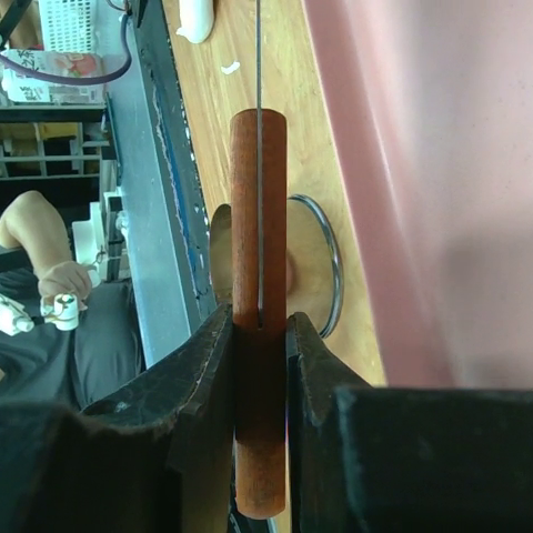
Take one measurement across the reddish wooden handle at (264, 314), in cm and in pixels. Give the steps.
Actual span ≈ 1.3 cm
Edge pixels: (234, 314), (285, 314)
Span in pixels = 285 - 234 = 51 px
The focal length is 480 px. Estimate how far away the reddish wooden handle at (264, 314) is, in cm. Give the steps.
Distance = focal length * actual span / span in pixels = 480 * 1.3 / 51 = 12.2 cm
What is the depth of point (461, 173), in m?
0.126
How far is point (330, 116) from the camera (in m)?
0.159
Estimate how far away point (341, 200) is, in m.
0.188
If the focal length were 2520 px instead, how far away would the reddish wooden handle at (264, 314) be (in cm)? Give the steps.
Distance = focal length * actual span / span in pixels = 2520 * 1.3 / 51 = 64.2 cm
